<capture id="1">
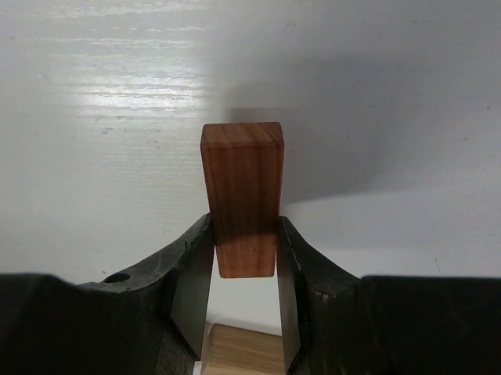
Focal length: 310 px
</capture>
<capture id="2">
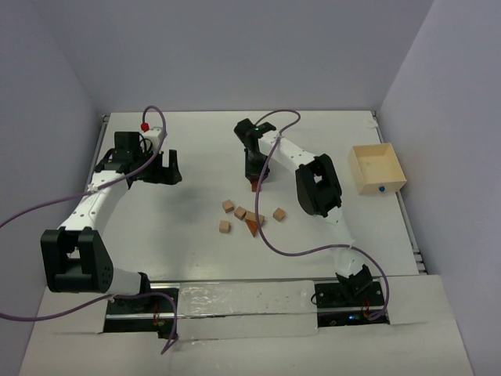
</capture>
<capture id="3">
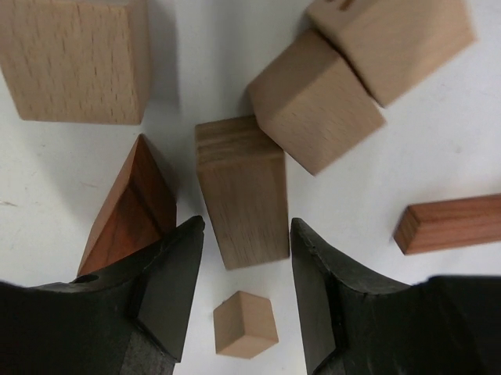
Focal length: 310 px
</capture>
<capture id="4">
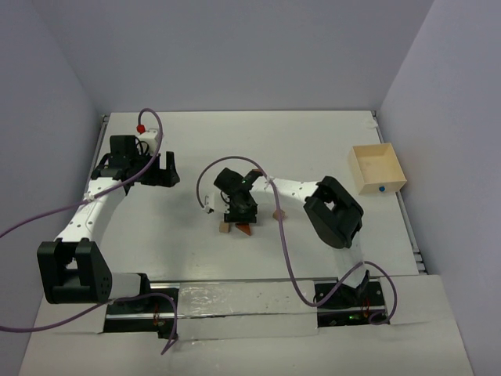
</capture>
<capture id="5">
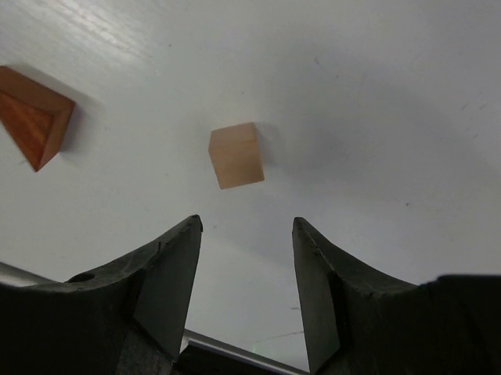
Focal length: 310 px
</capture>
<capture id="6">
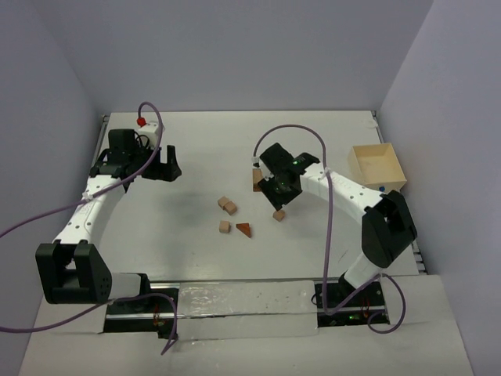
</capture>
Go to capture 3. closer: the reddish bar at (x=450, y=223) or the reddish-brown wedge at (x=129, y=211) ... reddish-brown wedge
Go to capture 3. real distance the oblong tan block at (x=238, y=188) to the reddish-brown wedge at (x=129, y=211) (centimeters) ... 3.9
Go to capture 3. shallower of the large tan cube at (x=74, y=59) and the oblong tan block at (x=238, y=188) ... large tan cube
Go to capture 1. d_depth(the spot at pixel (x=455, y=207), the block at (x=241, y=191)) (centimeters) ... 4.0
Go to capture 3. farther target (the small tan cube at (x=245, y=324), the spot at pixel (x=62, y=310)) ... small tan cube at (x=245, y=324)
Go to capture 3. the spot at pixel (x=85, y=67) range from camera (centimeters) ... 7.4
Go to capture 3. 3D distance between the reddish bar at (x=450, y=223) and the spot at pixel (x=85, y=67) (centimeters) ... 18.3
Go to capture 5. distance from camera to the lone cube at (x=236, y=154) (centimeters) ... 19.0
